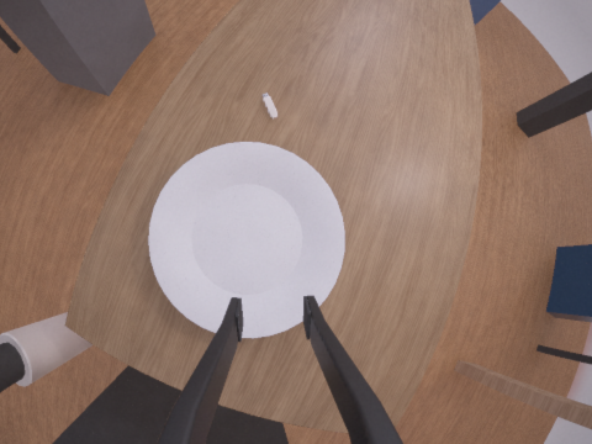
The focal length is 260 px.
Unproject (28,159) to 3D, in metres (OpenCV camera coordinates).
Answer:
(-1.370, -0.329, 0.832)

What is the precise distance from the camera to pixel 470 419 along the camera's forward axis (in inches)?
46.83

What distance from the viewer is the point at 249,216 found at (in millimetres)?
302

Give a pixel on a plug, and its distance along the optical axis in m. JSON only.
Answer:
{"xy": [269, 106], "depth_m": 0.321}

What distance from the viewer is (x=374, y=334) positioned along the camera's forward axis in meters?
0.322

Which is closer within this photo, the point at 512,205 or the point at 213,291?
the point at 213,291

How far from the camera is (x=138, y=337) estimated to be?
0.856ft

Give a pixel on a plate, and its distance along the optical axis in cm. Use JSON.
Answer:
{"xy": [246, 237], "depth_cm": 29.8}

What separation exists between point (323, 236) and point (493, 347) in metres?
1.790

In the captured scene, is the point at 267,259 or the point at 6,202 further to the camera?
the point at 6,202

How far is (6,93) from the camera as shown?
0.793 m

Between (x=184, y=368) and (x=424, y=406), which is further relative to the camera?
(x=424, y=406)

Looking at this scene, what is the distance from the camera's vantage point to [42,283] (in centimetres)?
80.3

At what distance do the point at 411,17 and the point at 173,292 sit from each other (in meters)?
0.675

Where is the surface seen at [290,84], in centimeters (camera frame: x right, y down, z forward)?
(-0.5, -19.3, 33.7)

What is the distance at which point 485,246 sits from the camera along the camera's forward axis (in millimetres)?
1303

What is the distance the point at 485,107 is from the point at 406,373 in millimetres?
1974

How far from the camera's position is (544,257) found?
1.476 m

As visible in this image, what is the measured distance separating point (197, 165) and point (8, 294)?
59.14 inches
